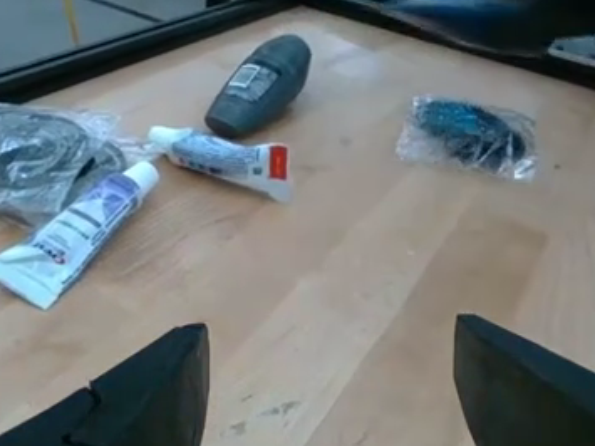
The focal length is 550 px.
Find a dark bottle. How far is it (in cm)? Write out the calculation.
Pixel: (258, 81)
Edge pixels: (236, 68), (285, 108)
Apparent size = √((285 − 236)² + (108 − 68)²) = 63 px
Physical size ≈ 4.6 cm
Distance from the camera = focal length × physical size / apparent size = 550 × 4.6 / 63 = 40.2 cm
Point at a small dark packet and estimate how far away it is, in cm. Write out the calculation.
Pixel: (468, 129)
Edge pixels: (404, 124), (534, 148)
Apparent size = √((534 − 404)² + (148 − 124)²) = 132 px
Physical size ≈ 9.6 cm
Distance from the camera = focal length × physical size / apparent size = 550 × 9.6 / 132 = 40.0 cm
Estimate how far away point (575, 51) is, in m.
0.530
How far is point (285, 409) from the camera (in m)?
0.215
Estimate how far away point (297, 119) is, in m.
0.410
